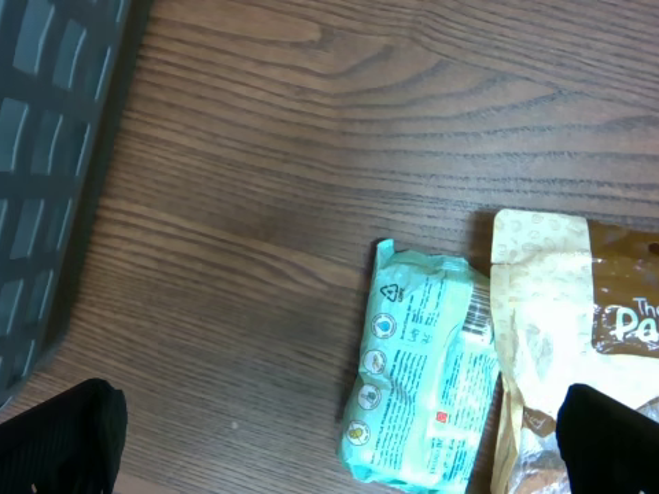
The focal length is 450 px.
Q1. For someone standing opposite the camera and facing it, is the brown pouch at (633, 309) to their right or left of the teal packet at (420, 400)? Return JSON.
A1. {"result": "left"}

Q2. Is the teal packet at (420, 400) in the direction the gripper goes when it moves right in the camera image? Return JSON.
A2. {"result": "yes"}

